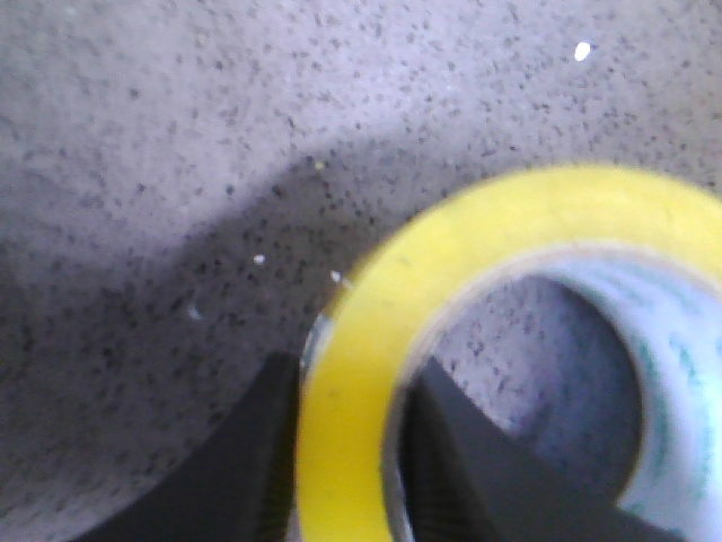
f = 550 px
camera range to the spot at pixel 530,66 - 160 mm.
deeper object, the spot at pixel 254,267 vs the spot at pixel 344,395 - The spot at pixel 254,267.
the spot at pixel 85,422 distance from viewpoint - 137 mm.
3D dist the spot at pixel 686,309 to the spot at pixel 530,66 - 81 mm.
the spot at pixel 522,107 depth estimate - 159 mm.
